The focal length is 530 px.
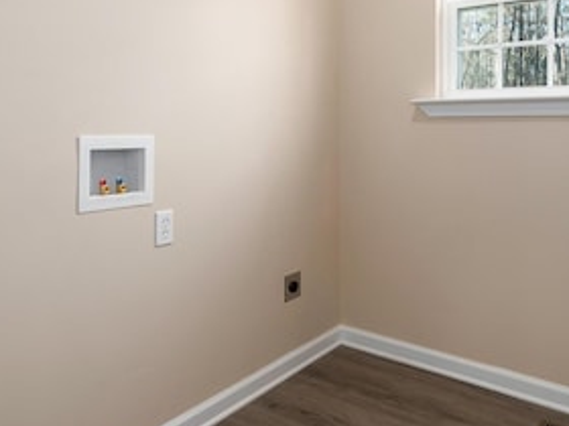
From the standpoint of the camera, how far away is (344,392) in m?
2.45

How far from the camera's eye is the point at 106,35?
1.67 m

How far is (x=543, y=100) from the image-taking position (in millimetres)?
2046

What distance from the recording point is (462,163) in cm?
236

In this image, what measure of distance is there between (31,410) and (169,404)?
53 centimetres

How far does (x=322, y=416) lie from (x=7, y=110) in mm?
1631

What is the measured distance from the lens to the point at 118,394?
1.91m

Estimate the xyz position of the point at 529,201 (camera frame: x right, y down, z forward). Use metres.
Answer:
(1.03, -0.06, 2.21)

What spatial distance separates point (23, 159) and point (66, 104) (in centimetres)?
20

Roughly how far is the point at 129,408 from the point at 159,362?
17 cm

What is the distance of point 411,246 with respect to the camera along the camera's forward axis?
2603 mm

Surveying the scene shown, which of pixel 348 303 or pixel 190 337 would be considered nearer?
pixel 190 337

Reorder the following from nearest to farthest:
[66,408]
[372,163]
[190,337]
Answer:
[66,408] < [190,337] < [372,163]

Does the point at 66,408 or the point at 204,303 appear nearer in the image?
the point at 66,408

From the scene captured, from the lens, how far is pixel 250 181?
7.58 ft

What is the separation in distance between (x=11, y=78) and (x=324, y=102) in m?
1.54

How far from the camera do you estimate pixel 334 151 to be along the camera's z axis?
2.76m

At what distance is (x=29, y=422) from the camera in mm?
1686

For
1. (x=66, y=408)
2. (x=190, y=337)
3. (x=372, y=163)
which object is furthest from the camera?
(x=372, y=163)

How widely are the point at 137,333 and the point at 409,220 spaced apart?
1343mm

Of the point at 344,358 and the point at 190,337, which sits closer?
the point at 190,337

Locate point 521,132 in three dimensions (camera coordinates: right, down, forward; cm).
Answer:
(100, -35, 218)

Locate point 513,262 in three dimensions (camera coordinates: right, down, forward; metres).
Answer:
(0.98, 0.20, 2.31)
